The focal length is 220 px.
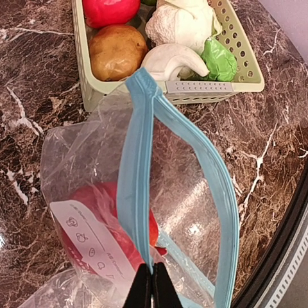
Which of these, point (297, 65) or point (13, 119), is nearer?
point (13, 119)

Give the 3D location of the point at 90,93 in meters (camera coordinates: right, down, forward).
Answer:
(-0.055, -0.052, 0.181)

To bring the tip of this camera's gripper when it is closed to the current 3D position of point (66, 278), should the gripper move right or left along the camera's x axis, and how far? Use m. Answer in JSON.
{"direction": "left", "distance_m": 0.090}

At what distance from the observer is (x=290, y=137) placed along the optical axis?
0.37 m

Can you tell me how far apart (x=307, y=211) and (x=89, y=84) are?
44.8 cm

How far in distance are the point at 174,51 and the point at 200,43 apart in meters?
0.05

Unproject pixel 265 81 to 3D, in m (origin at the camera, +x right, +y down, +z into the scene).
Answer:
(0.217, -0.140, 0.373)

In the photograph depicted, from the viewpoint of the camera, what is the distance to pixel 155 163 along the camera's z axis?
0.25 m

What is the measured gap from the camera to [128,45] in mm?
197

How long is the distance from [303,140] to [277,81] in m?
0.14

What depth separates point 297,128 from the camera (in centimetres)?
39.4

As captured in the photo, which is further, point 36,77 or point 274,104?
point 274,104

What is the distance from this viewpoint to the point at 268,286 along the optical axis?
0.967 feet

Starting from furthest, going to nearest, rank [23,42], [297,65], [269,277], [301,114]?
[297,65] → [301,114] → [269,277] → [23,42]

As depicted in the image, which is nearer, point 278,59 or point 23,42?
point 23,42

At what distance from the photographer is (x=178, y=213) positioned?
24.8 centimetres

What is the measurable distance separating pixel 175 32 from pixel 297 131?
13.73 inches

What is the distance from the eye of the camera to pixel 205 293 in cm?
24.4

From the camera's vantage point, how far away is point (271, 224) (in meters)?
0.32

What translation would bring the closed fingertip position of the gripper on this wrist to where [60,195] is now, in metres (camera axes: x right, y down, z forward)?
(-0.092, -0.013, 0.111)

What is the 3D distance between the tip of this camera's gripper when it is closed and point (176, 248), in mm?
157

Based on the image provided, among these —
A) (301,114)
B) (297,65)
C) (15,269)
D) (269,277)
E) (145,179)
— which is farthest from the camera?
(297,65)

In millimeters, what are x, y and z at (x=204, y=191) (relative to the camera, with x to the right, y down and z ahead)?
(62, 46, 263)

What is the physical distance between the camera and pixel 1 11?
0.20m

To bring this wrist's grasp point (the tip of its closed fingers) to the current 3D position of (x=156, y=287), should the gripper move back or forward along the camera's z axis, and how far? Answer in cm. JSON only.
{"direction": "back", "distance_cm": 2.2}

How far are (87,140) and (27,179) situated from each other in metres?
0.07

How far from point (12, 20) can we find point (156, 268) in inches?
12.31
